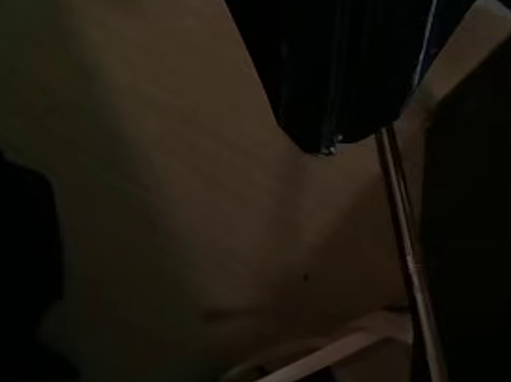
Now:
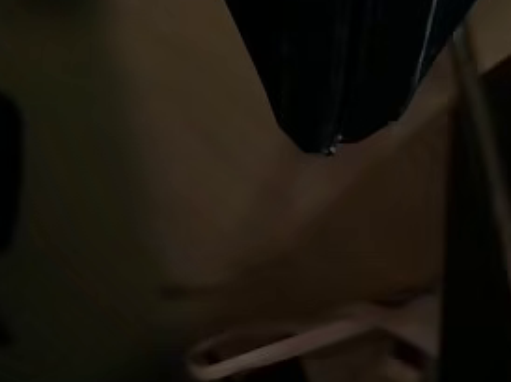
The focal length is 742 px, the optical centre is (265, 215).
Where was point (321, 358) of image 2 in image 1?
[347, 366]
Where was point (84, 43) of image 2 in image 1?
[87, 119]
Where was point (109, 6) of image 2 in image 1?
[101, 85]
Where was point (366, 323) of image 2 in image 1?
[372, 335]
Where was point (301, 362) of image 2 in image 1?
[331, 371]
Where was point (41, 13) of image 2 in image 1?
[46, 99]
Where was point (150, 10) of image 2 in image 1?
[136, 83]
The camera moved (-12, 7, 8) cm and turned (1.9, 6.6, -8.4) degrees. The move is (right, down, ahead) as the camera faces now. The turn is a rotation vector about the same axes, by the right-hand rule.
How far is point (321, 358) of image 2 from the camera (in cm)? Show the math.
Match in image 1: (347, 366)
Lens distortion: small
With the camera's turn undone = (347, 366) rotated by (-1.9, -6.6, 8.4) degrees = (237, 395)
Shift in x = 237 - 321 = -84 px
Pixels from centre = 237 - 265 = -28 px
Depth = (focal length · move right - pixels from centre · move ahead) / shift = (742 · (-12) - (-28) · 8) / (-84) = (-8904 - (-224)) / (-84) = -8680 / (-84) = 103.3 cm
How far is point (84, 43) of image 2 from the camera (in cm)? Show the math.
Match in image 1: (87, 119)
Lens distortion: small
With the camera's turn undone = (87, 119) rotated by (-1.9, -6.6, 8.4) degrees = (10, 109)
Shift in x = 10 - 84 = -74 px
Pixels from centre = 10 - 265 = -255 px
Depth = (focal length · move right - pixels from centre · move ahead) / shift = (742 · (-12) - (-255) · 8) / (-74) = (-8904 - (-2040)) / (-74) = -6864 / (-74) = 92.8 cm
